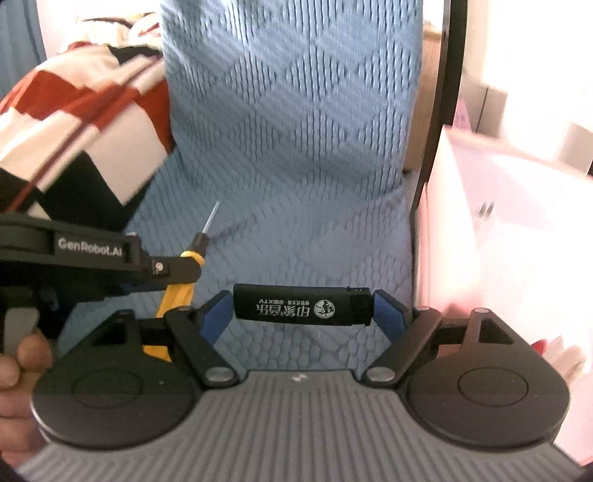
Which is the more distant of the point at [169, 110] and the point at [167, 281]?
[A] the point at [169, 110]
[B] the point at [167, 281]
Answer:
[A] the point at [169, 110]
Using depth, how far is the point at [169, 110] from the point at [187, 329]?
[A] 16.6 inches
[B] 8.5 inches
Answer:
[A] 16.6 inches
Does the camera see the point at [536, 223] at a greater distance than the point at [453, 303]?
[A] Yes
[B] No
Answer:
[A] Yes
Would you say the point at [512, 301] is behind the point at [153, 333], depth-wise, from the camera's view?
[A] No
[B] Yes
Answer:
[B] Yes
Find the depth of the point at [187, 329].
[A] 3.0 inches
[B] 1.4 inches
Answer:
[A] 3.0 inches
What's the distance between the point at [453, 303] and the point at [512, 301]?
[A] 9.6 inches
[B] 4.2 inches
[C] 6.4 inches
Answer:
[C] 6.4 inches
